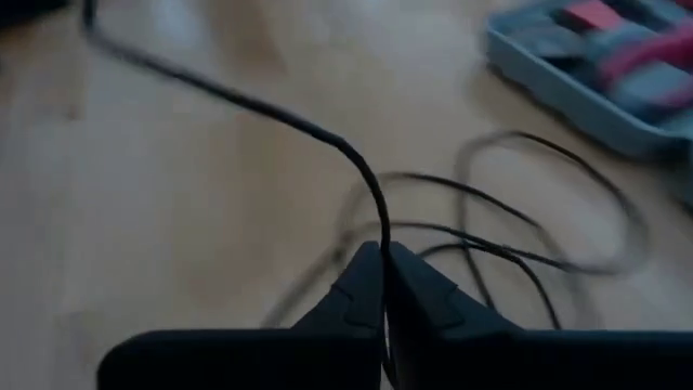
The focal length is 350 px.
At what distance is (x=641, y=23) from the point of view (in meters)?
0.223

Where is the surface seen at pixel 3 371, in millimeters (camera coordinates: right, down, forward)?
(-126, 64, 128)

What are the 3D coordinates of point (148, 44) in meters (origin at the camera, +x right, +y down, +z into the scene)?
(-0.148, -0.112, 0.256)

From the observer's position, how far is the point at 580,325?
0.129 meters

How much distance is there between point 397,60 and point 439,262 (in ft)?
0.479

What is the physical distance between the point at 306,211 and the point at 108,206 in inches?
3.88

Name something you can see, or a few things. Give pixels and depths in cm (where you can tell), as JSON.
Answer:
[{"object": "wooden table", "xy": [196, 206], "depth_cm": 16.8}, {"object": "thin black wire", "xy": [370, 178]}]

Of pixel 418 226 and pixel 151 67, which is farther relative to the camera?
pixel 151 67

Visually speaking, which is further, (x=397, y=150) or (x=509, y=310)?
(x=397, y=150)

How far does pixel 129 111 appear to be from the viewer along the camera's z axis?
0.213 metres

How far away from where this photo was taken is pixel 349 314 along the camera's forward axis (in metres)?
0.062

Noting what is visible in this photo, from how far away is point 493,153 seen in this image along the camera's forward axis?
0.180m

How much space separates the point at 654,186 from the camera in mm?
164

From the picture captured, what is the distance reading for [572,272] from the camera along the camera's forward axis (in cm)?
14.1

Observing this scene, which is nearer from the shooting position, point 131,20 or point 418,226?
point 418,226

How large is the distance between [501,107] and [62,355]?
23.5cm

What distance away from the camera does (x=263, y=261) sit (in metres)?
0.149

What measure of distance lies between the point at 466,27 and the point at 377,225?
0.181m
